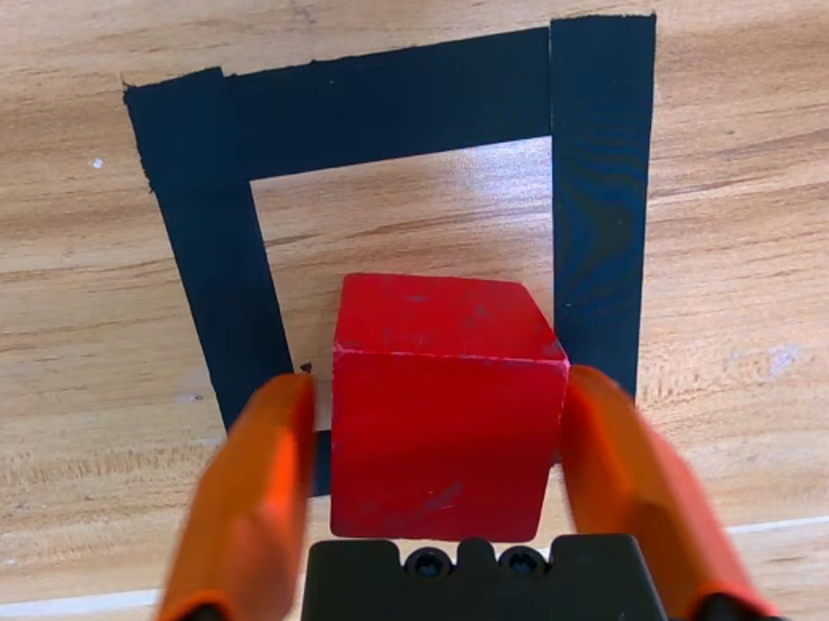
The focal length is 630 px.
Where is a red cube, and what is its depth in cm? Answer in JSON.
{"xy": [444, 420], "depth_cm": 11.0}
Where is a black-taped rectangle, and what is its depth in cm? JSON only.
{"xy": [412, 104], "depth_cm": 12.4}
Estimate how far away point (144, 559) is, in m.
0.176
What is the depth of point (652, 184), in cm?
13.1
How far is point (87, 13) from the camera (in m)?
0.116
